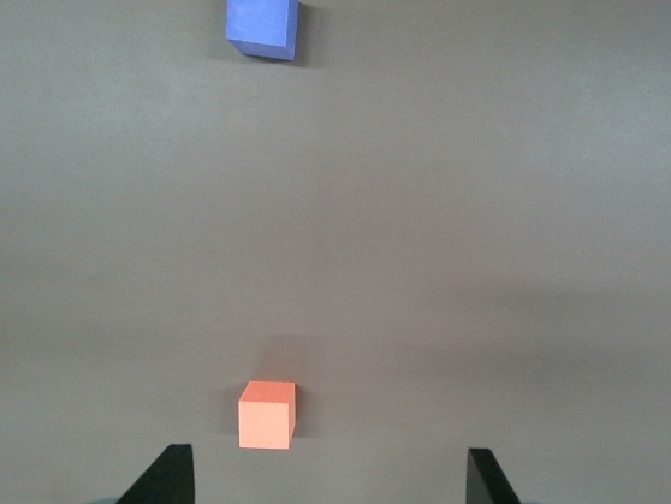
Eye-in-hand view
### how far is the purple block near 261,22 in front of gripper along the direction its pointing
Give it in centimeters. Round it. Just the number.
33

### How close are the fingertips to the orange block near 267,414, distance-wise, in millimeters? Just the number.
426

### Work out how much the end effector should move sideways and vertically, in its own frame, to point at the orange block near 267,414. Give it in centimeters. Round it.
left 10; down 14

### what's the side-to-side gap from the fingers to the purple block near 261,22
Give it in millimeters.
left 89

